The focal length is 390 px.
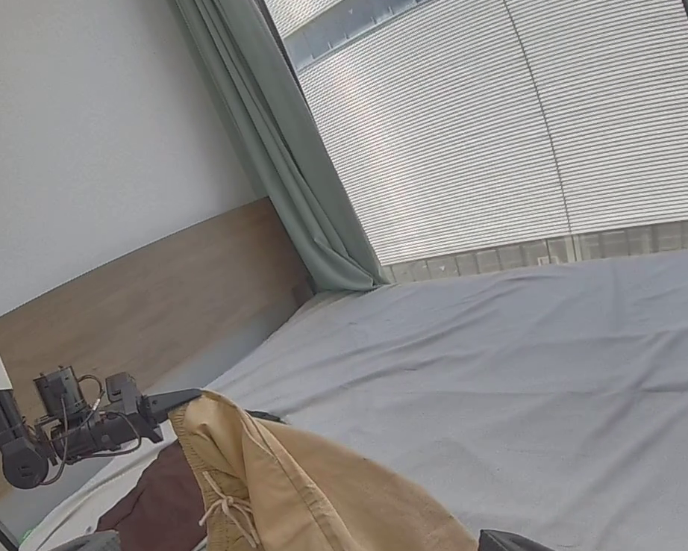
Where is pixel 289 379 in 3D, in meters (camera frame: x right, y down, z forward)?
(-0.145, 0.274, 0.994)

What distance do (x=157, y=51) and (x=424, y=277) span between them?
141.4 centimetres

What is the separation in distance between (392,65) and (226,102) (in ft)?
2.139

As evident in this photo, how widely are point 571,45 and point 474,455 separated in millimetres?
1224

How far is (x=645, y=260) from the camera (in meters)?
0.975

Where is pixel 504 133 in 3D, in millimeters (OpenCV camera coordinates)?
(534, -479, 1238)

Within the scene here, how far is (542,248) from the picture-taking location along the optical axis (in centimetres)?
129.7

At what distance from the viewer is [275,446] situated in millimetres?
426

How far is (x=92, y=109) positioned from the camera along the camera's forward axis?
1121mm

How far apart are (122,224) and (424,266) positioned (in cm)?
110.2

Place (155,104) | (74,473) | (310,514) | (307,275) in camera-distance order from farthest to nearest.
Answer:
(307,275) > (155,104) > (74,473) > (310,514)

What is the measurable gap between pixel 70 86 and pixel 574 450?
1.633 meters

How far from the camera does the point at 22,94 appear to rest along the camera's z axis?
0.924 metres

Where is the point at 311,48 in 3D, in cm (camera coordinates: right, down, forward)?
(-10.8, -88.6, 141.8)

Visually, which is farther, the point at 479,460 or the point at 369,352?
the point at 369,352

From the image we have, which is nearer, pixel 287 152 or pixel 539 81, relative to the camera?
pixel 539 81

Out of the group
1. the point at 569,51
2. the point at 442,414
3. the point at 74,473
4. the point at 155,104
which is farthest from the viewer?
the point at 155,104

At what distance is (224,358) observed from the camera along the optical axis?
1.302 m

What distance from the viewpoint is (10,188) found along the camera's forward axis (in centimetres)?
86.6

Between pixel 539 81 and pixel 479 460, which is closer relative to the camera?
pixel 479 460

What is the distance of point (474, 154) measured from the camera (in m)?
1.308

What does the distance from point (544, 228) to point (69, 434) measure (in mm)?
1414

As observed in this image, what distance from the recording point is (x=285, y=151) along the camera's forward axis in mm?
1463
